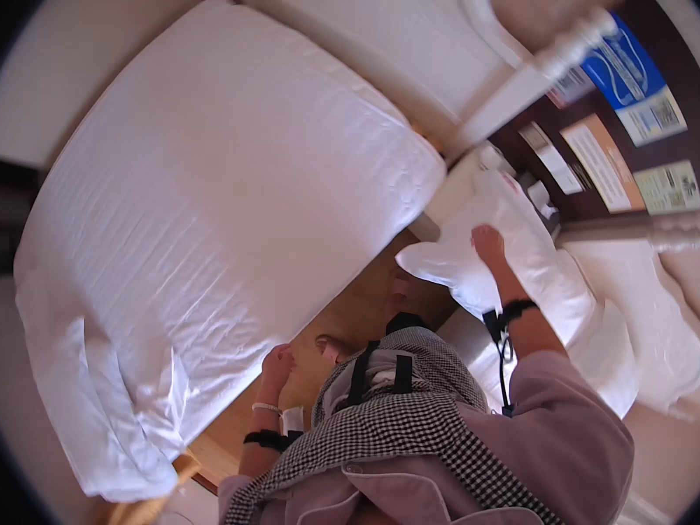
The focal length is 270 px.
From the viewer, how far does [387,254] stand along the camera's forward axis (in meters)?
1.30

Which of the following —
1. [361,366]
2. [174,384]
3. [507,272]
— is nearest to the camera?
[507,272]

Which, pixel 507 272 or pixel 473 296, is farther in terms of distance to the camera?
pixel 473 296

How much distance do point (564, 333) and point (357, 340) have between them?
3.002ft

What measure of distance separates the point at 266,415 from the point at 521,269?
0.73 meters

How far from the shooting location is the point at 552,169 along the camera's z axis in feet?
2.06

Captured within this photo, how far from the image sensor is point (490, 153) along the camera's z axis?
2.558 ft

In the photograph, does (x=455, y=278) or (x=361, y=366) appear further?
(x=455, y=278)

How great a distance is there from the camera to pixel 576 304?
671mm

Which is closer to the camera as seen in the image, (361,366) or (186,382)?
(361,366)

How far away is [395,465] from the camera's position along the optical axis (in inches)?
7.19

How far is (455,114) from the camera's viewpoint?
76.8 centimetres

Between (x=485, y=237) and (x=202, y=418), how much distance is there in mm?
1020

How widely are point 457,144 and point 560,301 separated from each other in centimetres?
66.3

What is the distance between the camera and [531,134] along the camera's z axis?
590mm

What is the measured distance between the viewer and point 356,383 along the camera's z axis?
0.48 metres

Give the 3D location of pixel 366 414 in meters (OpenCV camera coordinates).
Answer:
(0.015, 0.165, 0.257)

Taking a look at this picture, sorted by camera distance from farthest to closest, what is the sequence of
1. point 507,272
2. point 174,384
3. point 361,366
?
point 174,384
point 361,366
point 507,272

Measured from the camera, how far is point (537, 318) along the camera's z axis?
36.4 cm

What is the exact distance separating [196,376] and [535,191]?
1.28 metres

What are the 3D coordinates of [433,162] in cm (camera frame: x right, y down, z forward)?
(25.2, -30.5, 75.2)

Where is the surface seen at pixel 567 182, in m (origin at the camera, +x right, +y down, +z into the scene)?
(0.680, -0.245, 0.609)

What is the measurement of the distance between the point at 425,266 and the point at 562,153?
22.13 inches
